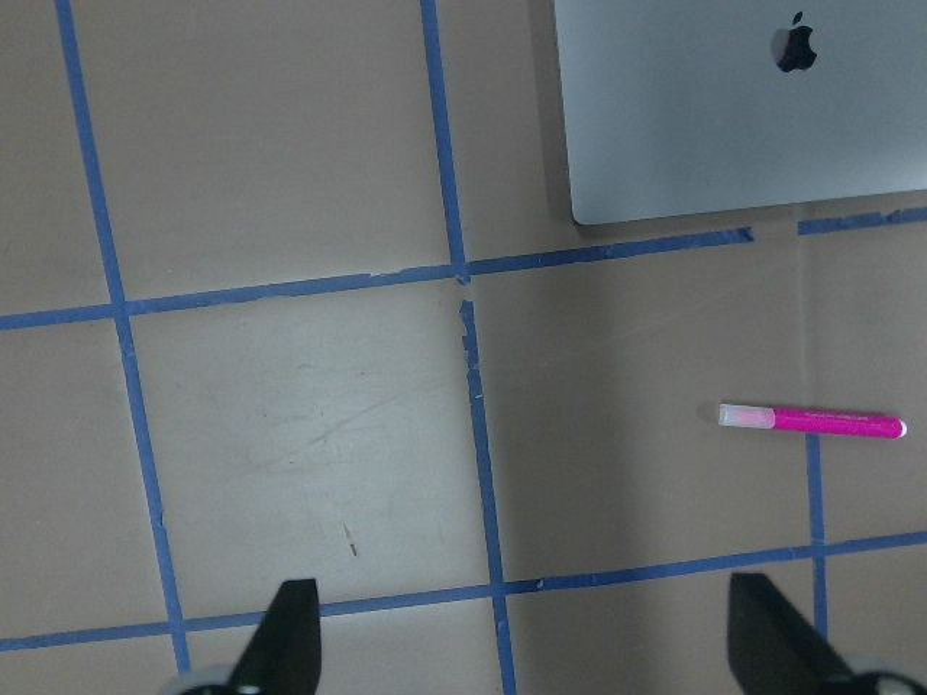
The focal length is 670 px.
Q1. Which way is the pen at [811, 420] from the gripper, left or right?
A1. Right

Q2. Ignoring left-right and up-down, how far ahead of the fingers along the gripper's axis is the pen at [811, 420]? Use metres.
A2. 0.316 m

